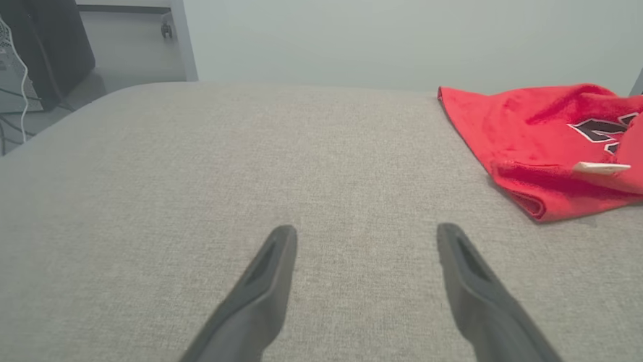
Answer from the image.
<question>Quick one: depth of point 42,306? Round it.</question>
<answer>Approximately 0.21 m.</answer>
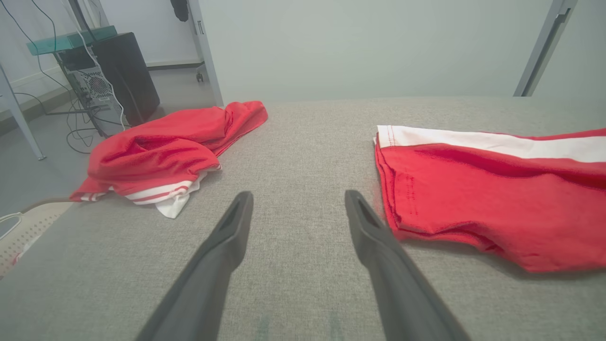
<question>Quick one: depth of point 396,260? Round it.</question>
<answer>Approximately 0.07 m.</answer>
